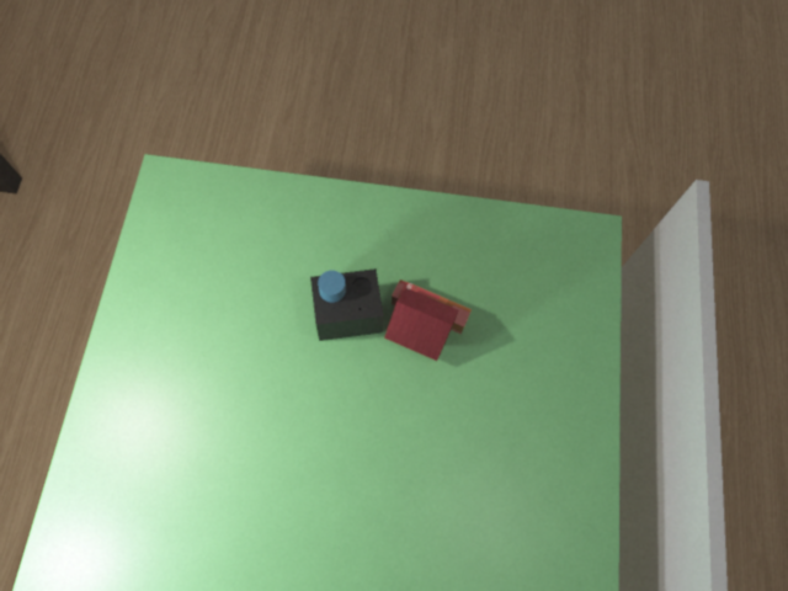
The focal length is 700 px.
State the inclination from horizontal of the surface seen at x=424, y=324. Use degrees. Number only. 53
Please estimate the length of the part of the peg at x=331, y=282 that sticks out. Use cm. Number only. 3
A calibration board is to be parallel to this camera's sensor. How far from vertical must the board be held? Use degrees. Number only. 69
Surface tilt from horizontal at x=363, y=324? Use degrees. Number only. 89
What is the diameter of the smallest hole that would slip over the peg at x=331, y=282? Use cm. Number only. 4
